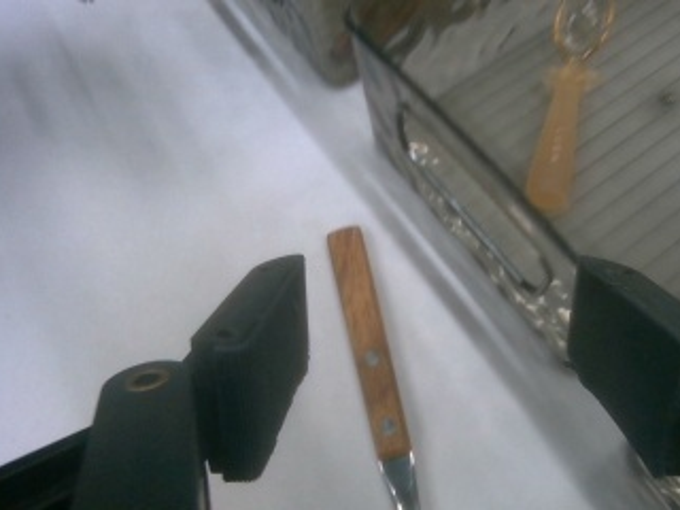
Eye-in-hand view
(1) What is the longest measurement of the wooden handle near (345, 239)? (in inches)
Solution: Estimated 3.8 inches.
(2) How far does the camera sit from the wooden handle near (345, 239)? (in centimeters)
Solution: Roughly 20.7 centimeters from the viewpoint.
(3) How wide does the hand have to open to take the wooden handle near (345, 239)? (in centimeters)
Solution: It measures about 1.4 centimeters.
